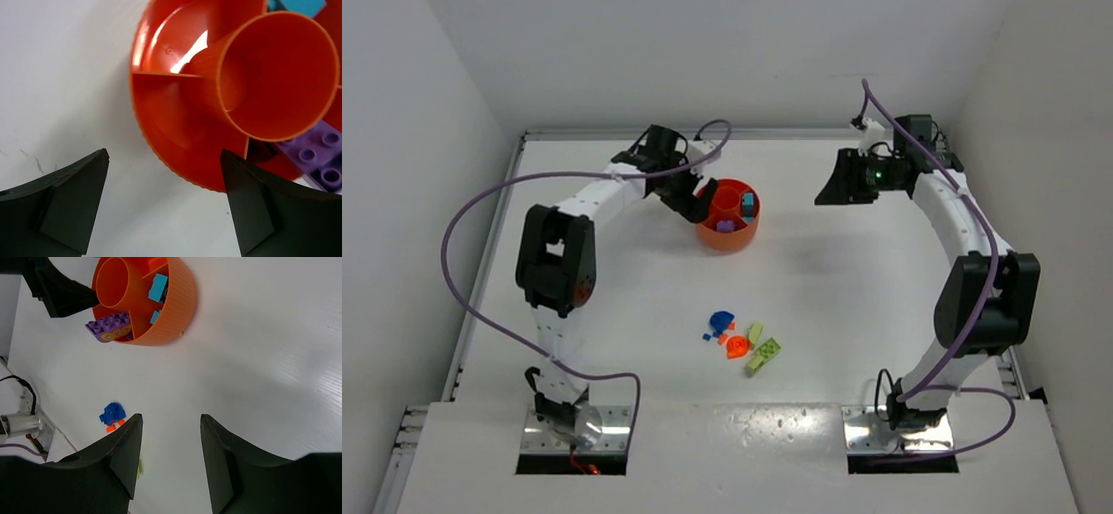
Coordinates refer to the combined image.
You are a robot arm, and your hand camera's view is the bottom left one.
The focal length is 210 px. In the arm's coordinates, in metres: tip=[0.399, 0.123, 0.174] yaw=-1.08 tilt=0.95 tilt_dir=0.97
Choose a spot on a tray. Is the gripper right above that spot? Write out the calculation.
Tray: pixel (171, 316)
Going straight down, the gripper lands at: (241, 397)
Offset right in the picture ≈ -0.070 m
Offset up in the picture ≈ 0.107 m
Picture right, in the arm's axes = (cos(yaw), sin(yaw)) = (cos(-1.08), sin(-1.08)) = (0.471, -0.882)
Picture up, in the arm's axes = (-sin(yaw), cos(yaw)) = (0.882, 0.471)
Move = offset right * picture right + offset up * picture up = -0.070 * (0.471, -0.882) + 0.107 * (0.882, 0.471) = (0.061, 0.112) m
New position = tip + move = (0.399, 0.123) + (0.061, 0.112) = (0.460, 0.235) m
Length of the move = sqrt(0.061^2 + 0.112^2) = 0.128 m
Lined up (within 0.02 m)? 0.128 >= 0.02, so no
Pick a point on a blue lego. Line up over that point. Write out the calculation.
Blue lego: pixel (112, 413)
Going straight down, the gripper lands at: (241, 397)
Offset right in the picture ≈ -0.256 m
Offset up in the picture ≈ -0.044 m
Picture right, in the arm's axes = (cos(yaw), sin(yaw)) = (cos(-1.08), sin(-1.08)) = (0.471, -0.882)
Picture up, in the arm's axes = (-sin(yaw), cos(yaw)) = (0.882, 0.471)
Move = offset right * picture right + offset up * picture up = -0.256 * (0.471, -0.882) + (-0.044) * (0.882, 0.471) = (-0.159, 0.205) m
New position = tip + move = (0.399, 0.123) + (-0.159, 0.205) = (0.240, 0.328) m
Length of the move = sqrt((-0.159)^2 + 0.205^2) = 0.259 m
Lined up before moving (within 0.02 m)? 0.259 >= 0.02, so no
